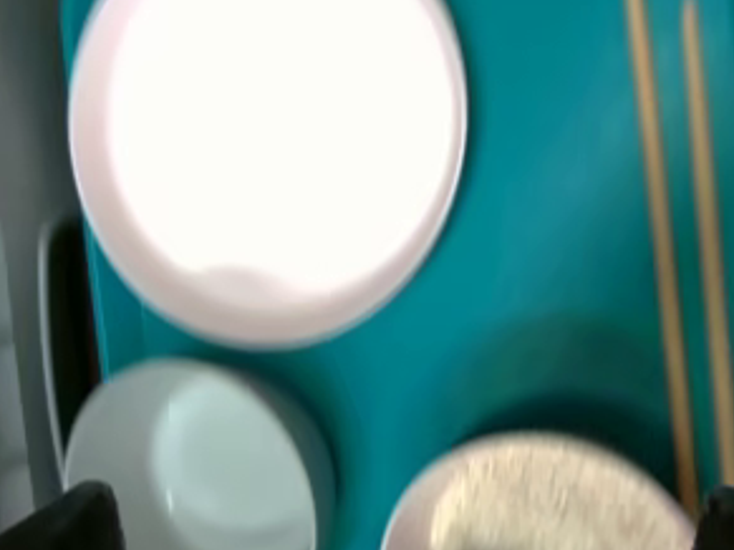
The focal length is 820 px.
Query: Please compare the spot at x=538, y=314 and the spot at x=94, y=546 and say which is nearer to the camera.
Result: The spot at x=94, y=546
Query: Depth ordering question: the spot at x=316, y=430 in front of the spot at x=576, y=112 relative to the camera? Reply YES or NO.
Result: NO
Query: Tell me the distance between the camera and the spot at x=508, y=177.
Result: ~32.1 centimetres
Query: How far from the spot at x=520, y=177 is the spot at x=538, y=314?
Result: ~5.4 centimetres
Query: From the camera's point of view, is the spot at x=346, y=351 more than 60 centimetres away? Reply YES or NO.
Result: NO
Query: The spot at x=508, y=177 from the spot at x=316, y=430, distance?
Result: ~13.6 centimetres
